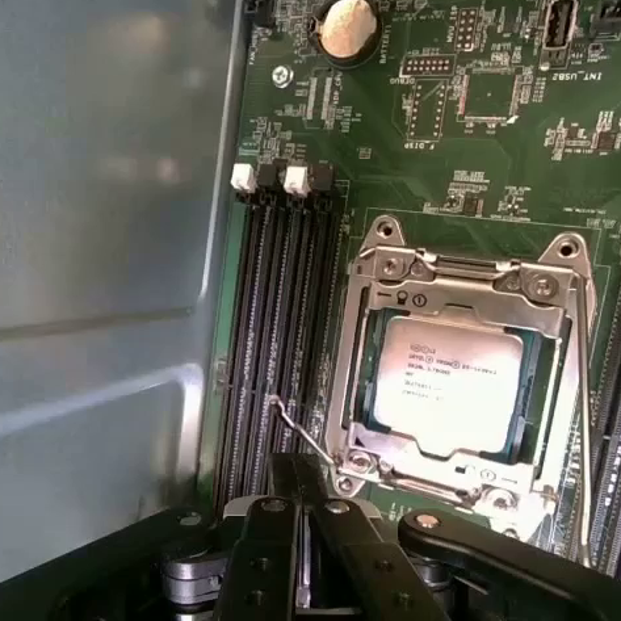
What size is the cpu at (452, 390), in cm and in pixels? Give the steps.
Real span ~ 4.3 cm
Opposite edges: (375, 379), (516, 400)
Span in the image = sqrt((516 - 375)**2 + (400 - 379)**2) = 143 px
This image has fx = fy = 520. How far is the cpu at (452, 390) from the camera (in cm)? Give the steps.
Distance = focal length * real span / span in the image = 520 * 4.3 / 143 = 15.6 cm
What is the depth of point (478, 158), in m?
0.165
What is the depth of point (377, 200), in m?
0.180
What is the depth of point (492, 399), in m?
0.161
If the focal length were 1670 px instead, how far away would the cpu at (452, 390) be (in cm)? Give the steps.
Distance = focal length * real span / span in the image = 1670 * 4.3 / 143 = 50.2 cm
